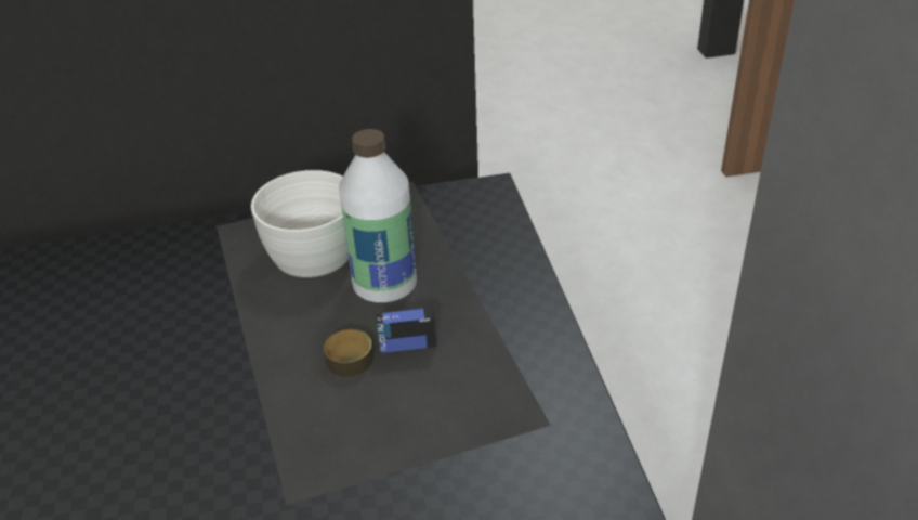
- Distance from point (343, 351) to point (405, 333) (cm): 6.4
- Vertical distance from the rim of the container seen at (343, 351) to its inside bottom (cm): 1.6
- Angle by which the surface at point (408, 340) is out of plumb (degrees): 0
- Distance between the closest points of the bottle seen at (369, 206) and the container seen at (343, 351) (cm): 6.1
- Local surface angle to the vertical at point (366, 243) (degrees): 0
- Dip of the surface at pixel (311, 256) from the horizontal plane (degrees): 81
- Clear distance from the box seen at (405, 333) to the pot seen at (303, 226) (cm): 11.4
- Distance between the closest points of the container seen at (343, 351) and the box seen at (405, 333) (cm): 0.8
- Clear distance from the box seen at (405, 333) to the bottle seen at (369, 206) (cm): 5.9
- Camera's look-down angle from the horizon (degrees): 39
